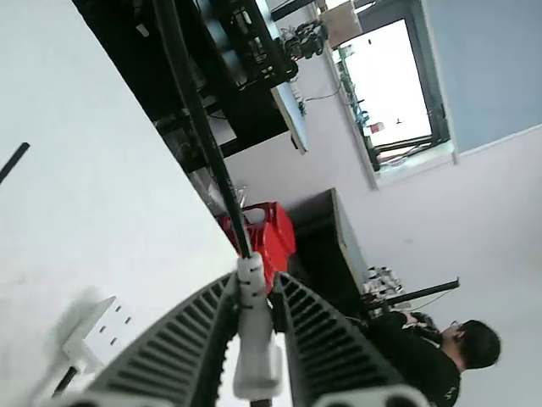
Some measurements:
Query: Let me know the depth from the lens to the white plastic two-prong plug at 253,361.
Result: 0.12 m.
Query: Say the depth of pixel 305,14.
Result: 1.76 m.
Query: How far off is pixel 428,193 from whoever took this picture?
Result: 2.25 m.
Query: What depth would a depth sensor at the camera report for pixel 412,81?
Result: 2.03 m.
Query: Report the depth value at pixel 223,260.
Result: 0.50 m.
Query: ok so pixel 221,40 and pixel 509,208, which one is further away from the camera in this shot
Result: Pixel 509,208.
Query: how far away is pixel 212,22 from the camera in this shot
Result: 1.21 m.
